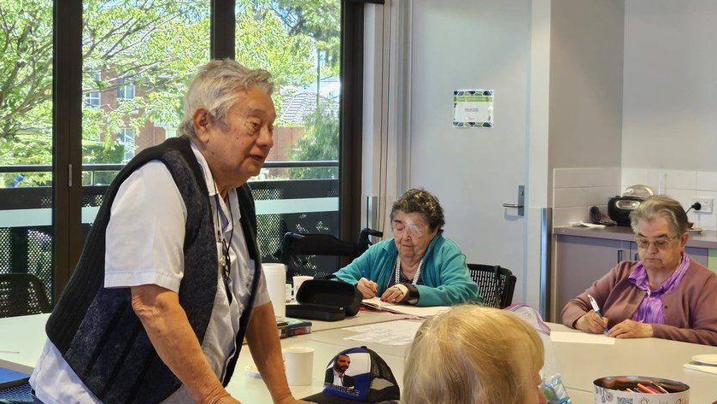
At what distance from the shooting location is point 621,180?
6541 millimetres

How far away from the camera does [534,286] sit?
6.12 m

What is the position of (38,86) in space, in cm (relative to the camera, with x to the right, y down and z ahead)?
(-158, -57, 532)

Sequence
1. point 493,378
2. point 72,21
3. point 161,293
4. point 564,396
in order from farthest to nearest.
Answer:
point 72,21
point 564,396
point 161,293
point 493,378

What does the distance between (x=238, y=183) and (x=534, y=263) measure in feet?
13.0

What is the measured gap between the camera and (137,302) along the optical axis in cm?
213

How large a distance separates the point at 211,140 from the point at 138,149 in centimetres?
354

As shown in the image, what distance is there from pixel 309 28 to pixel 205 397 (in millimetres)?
4546

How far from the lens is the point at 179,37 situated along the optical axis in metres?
5.84

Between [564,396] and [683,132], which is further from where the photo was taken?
[683,132]

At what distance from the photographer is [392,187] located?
22.1 ft

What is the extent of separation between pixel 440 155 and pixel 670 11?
1.59 metres

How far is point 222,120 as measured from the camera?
2305 millimetres

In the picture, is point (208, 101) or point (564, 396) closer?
point (208, 101)

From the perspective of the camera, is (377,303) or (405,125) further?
(405,125)

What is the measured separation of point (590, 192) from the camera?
630 centimetres

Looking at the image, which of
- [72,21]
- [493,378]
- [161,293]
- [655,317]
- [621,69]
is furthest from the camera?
[621,69]

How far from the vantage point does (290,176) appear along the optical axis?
641 cm

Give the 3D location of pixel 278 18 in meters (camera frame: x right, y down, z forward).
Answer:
(-0.47, -1.07, 6.29)

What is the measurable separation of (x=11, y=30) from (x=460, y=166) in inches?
107

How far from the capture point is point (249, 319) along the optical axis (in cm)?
247

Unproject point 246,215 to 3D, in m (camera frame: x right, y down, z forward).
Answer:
(-0.26, 0.03, 2.47)

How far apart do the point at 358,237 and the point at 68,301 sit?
4.50m
